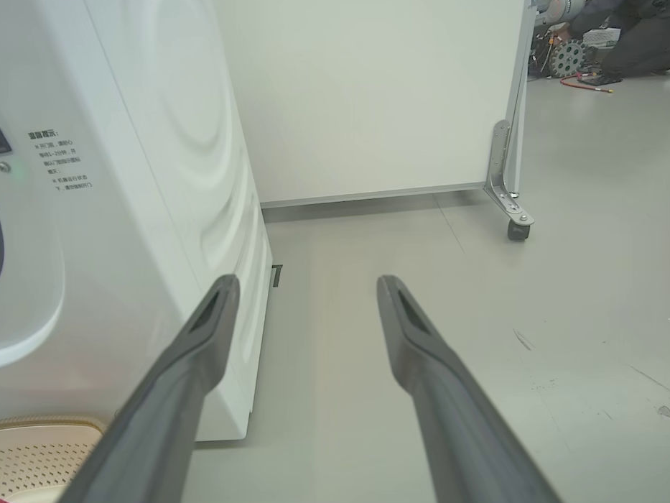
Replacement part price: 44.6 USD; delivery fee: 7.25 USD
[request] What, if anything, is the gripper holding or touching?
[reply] The gripper's fingers are open and it isn't holding anything.
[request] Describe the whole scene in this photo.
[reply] Two grey gripper fingers reach out over a smooth, pale grey-green floor with a few dark scuffs. A white appliance with printed text on its front stands on the left, with a perforated basket by it, and a white board on a wheeled metal stand is behind. Some dark items and a red cable lie in the top right corner.
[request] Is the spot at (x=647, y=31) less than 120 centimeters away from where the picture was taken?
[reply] Nope
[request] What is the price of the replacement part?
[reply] The replacement part costs 44.6 USD.
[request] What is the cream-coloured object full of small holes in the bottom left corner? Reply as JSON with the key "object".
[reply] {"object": "plastic basket"}
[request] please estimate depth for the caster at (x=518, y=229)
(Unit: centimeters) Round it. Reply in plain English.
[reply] Roughly 85 centimeters.
